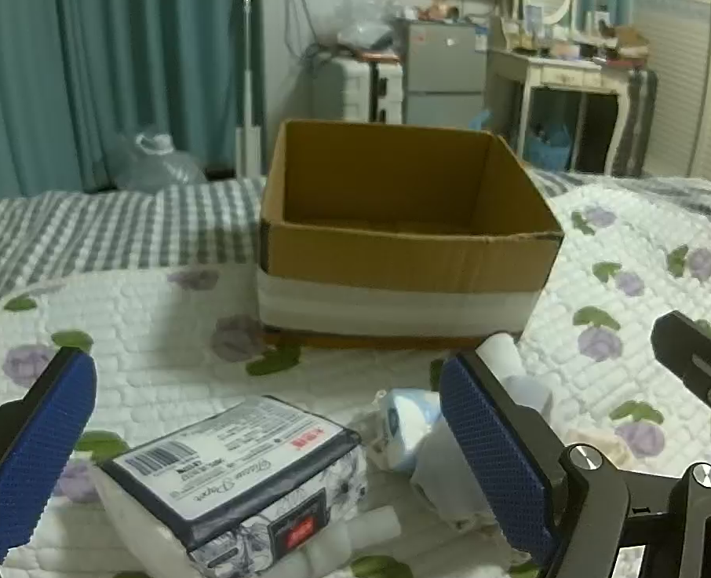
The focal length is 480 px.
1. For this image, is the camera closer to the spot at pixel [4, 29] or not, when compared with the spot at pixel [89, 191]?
yes
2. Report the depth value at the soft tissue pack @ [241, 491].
Somewhere near 19.1 cm.
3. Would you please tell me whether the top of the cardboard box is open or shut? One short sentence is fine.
The top of the cardboard box is open.
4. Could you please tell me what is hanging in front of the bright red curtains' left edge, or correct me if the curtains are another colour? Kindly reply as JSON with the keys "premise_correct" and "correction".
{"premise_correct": false, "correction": "The curtains are teal, not bright red."}
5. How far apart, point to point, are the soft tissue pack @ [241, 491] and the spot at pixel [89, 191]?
They're about 216.4 cm apart.
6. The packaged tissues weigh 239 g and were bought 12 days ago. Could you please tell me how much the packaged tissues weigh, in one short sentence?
The packaged tissues weigh 239 g.
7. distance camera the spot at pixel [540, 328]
That's 40.8 cm.
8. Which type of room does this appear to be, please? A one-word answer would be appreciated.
Bedroom
